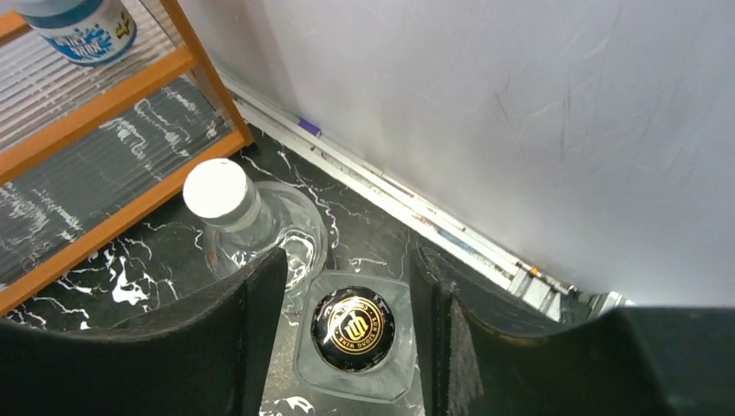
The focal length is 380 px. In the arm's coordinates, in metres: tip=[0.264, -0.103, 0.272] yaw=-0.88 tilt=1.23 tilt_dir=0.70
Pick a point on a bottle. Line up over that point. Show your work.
Bottle: pixel (258, 216)
Where the gripper would land: (363, 315)
Error right in the picture ~ -0.055 m
Error up in the picture ~ 0.037 m
Picture right, in the arm's axes = (cos(yaw), sin(yaw)) = (cos(-0.88), sin(-0.88)) = (0.637, -0.771)
Picture up, in the arm's axes = (-sin(yaw), cos(yaw)) = (0.771, 0.637)
Move = error right * picture right + error up * picture up = -0.055 * (0.637, -0.771) + 0.037 * (0.771, 0.637) = (-0.007, 0.066) m
Goal = tip + move = (0.264, -0.103) + (-0.007, 0.066) = (0.257, -0.037) m
Length of the move = sqrt((-0.007)**2 + 0.066**2) = 0.066 m
Lined up already (within 0.02 m)? 0.066 >= 0.02, so no
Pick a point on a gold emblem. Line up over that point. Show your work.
Gold emblem: pixel (355, 316)
Where the gripper would land: (363, 315)
Error right in the picture ~ 0.004 m
Error up in the picture ~ -0.024 m
Picture right, in the arm's axes = (cos(yaw), sin(yaw)) = (cos(-0.88), sin(-0.88)) = (0.637, -0.771)
Picture up, in the arm's axes = (-sin(yaw), cos(yaw)) = (0.771, 0.637)
Move = error right * picture right + error up * picture up = 0.004 * (0.637, -0.771) + (-0.024) * (0.771, 0.637) = (-0.016, -0.018) m
Goal = tip + move = (0.264, -0.103) + (-0.016, -0.018) = (0.248, -0.121) m
Length of the move = sqrt((-0.016)**2 + (-0.018)**2) = 0.024 m
Lined up already (within 0.02 m)? 0.024 >= 0.02, so no
